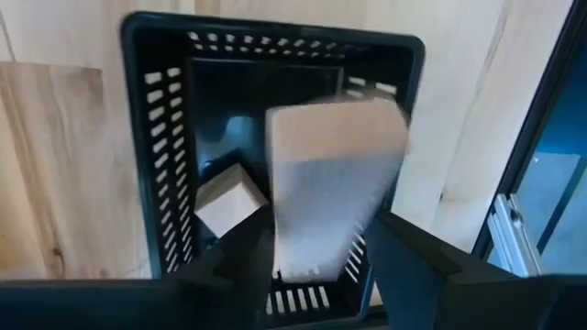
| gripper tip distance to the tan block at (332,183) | 36mm |
